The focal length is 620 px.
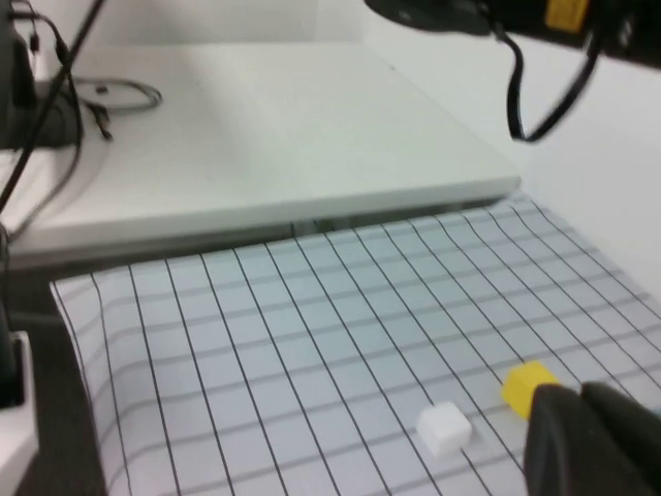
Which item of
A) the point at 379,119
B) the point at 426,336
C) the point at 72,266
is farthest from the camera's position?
the point at 379,119

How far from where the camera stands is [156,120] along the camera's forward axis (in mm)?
956

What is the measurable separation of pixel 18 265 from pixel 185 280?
202 millimetres

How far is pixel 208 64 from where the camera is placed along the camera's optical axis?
1158 mm

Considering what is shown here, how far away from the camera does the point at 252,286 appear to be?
2.280 ft

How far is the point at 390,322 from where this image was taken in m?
0.67

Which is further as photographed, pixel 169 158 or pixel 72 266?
pixel 169 158

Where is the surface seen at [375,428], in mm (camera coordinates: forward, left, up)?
(556, -47, -153)

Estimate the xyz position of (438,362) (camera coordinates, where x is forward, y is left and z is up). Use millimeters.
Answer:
(630, -117, -107)

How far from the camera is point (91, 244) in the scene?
2.448ft

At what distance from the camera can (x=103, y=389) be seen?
576 mm

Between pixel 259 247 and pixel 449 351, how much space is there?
0.853ft

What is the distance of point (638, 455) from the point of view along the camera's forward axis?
9.0cm

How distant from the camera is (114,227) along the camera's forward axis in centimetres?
74.3

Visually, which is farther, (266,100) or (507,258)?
(266,100)

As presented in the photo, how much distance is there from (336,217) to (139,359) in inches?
13.95

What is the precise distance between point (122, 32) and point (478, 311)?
978mm

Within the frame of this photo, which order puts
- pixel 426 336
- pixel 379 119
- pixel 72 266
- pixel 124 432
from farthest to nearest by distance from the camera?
pixel 379 119 > pixel 72 266 > pixel 426 336 > pixel 124 432

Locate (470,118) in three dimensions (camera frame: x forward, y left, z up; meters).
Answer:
(1.023, -0.241, 0.225)

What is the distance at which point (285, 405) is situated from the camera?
1.859 ft

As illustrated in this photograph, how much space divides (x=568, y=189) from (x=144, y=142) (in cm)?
59.1

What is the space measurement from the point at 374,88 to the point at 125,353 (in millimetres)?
731
